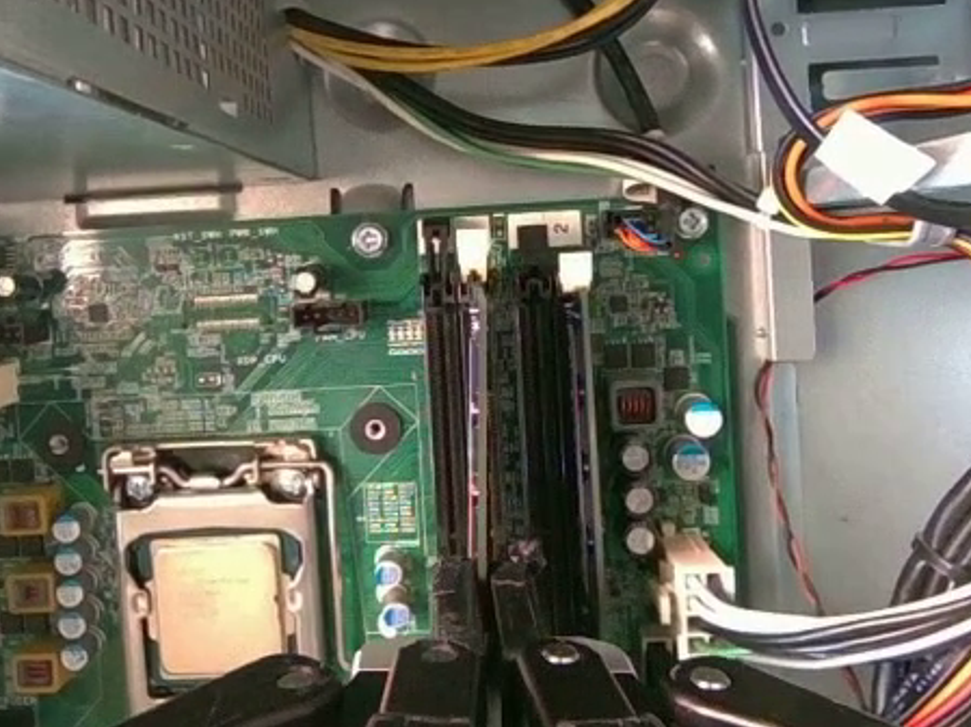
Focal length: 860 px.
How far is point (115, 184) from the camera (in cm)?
19.0
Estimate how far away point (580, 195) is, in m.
0.198
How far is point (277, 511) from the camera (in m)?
0.193
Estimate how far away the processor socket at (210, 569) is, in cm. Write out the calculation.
Physical size ≈ 4.6 cm
Edges: (122, 580), (319, 556)
Apparent size = √((319 − 122)² + (580 − 556)²) = 198 px
Depth = focal length × physical size ÷ apparent size = 860 × 4.6 ÷ 198 = 20.0 cm
